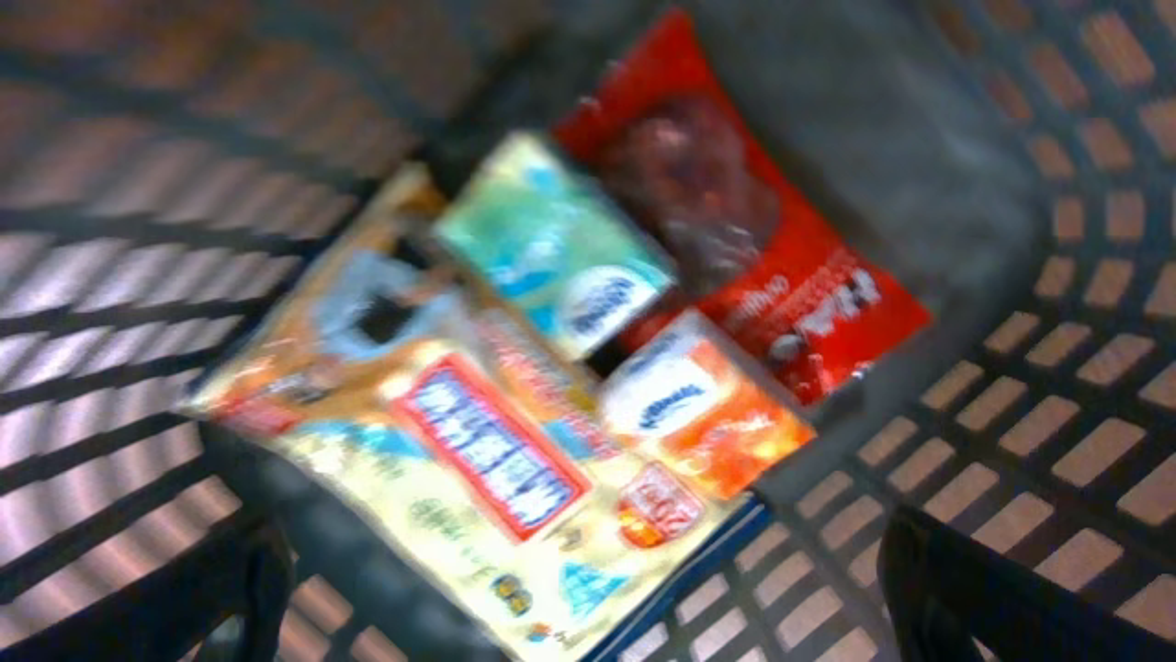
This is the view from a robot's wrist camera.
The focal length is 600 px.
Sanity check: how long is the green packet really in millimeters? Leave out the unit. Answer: 79
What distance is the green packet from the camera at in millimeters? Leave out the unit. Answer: 221
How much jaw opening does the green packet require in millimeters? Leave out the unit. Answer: 55
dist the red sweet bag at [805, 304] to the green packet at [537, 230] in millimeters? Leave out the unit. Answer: 113
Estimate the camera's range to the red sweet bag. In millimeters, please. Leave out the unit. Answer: 243
